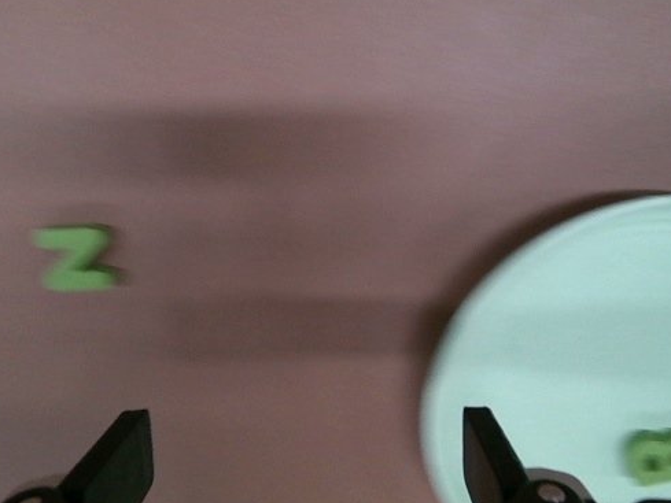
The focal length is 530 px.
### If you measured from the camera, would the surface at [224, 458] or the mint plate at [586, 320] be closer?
The mint plate at [586, 320].

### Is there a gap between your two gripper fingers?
Yes, they're apart.

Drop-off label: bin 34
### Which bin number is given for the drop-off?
Bin 34.

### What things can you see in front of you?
I can see a green letter Z, a pale mint plate with a green piece on it, and my two black gripper fingers on a brownish-pink surface.

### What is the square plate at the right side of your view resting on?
The plate is round rather than square, and it rests on a brownish-pink surface.

